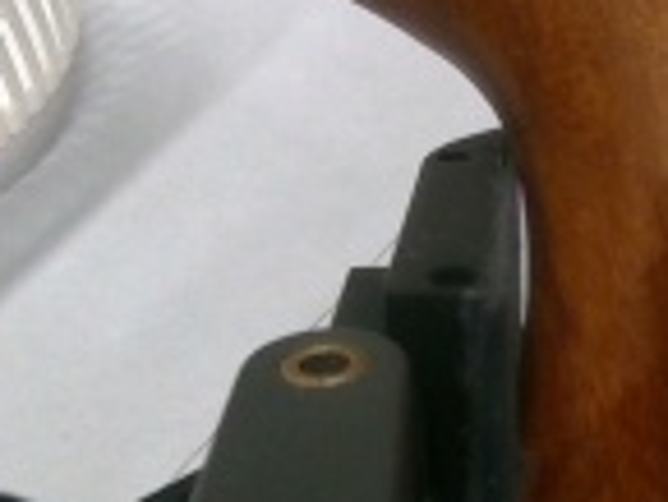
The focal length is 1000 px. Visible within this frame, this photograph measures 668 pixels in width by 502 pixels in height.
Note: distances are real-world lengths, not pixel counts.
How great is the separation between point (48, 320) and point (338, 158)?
7.3 cm

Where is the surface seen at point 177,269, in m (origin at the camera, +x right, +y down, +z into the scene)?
(-0.032, 0.004, 0.226)

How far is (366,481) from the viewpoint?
2.43 inches

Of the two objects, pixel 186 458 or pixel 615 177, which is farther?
pixel 186 458

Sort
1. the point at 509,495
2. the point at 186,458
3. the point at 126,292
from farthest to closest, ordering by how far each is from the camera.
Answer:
the point at 126,292, the point at 186,458, the point at 509,495

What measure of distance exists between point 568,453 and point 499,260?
19mm

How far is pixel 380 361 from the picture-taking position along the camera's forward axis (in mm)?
75

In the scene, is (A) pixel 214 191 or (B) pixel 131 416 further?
(A) pixel 214 191

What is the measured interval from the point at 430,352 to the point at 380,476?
1.9 cm

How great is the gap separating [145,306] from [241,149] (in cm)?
4.7

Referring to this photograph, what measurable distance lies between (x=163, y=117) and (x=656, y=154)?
175 millimetres

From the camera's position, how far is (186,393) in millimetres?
208

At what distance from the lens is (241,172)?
0.242 m

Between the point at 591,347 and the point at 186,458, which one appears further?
the point at 186,458

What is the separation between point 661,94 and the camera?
93mm

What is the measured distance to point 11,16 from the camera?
0.737 feet

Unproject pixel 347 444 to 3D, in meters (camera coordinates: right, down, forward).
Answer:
(0.001, 0.013, 0.065)

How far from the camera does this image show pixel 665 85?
93mm

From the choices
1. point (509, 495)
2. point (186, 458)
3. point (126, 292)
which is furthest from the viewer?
point (126, 292)

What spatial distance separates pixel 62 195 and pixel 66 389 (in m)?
0.049

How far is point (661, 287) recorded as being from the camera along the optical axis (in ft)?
0.295

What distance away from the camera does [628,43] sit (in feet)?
0.306

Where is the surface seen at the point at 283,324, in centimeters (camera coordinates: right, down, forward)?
(-1.0, 1.6, 21.6)
